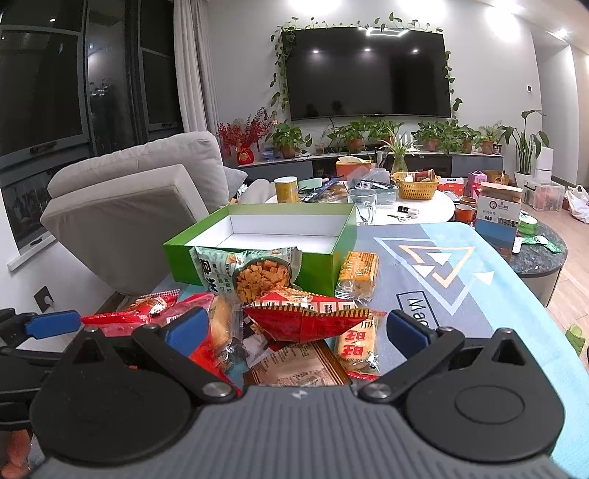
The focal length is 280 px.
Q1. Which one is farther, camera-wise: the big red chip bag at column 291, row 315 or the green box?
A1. the green box

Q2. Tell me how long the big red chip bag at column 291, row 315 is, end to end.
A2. 3.3 inches

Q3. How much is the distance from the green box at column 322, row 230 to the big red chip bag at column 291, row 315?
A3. 12.3 inches

